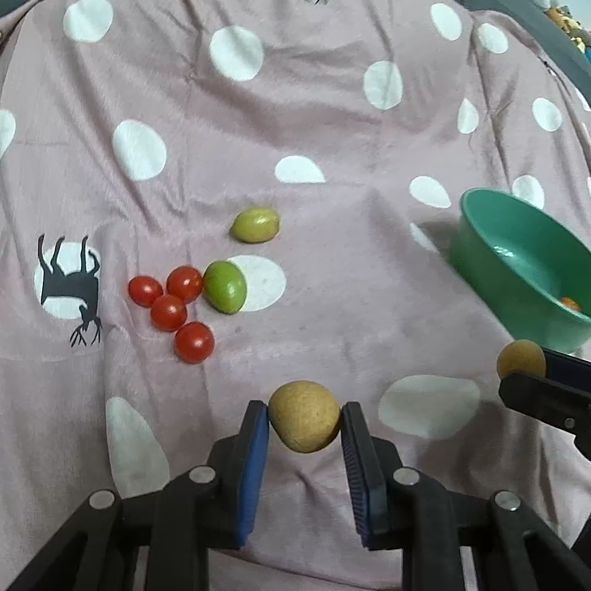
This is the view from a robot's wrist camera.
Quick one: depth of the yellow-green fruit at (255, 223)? 31.0 centimetres
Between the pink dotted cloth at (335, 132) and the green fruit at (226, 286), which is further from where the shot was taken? the pink dotted cloth
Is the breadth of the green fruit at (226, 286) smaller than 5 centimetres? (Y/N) Y
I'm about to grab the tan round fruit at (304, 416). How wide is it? 2.5 centimetres
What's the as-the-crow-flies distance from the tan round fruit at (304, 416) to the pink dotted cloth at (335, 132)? 39.7 centimetres
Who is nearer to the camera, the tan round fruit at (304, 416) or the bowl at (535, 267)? the tan round fruit
